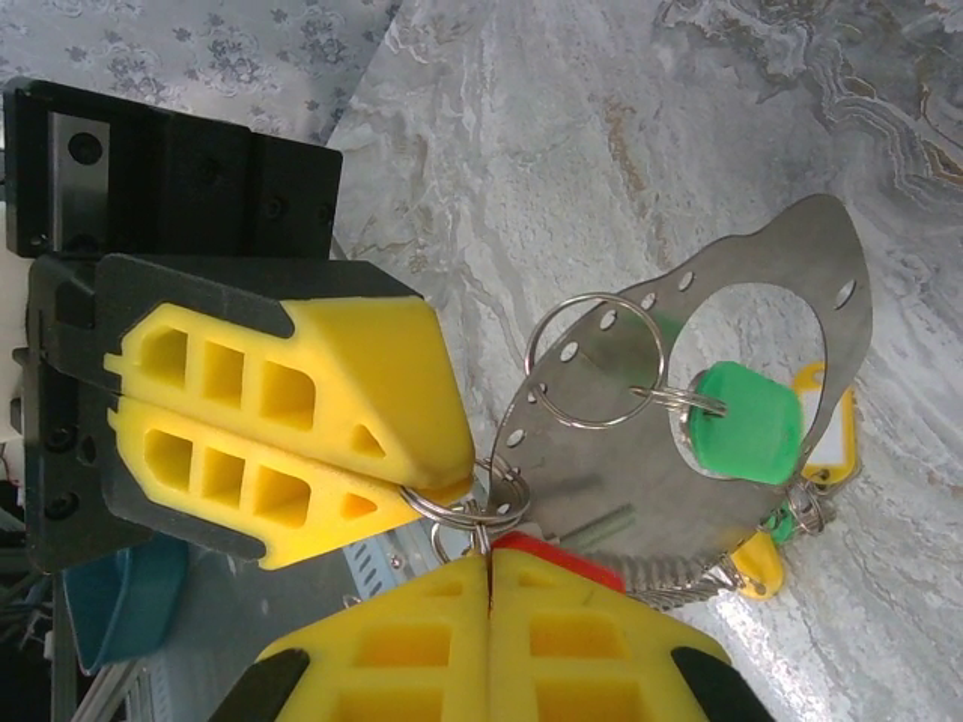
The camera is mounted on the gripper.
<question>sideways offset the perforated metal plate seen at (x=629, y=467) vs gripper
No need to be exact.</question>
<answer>0.03 metres to the right, approximately.</answer>
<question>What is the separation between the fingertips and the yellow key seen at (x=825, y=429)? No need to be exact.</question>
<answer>0.19 metres in a straight line.</answer>
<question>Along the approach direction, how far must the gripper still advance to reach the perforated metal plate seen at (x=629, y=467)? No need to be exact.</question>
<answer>Roughly 0.05 metres.</answer>
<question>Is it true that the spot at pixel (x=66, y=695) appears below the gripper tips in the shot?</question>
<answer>Yes.</answer>
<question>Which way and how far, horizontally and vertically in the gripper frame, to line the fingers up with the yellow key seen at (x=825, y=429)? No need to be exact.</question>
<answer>It's 0.13 metres to the right and 0.05 metres down in the gripper's frame.</answer>
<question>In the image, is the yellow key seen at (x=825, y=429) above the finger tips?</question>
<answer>Yes.</answer>
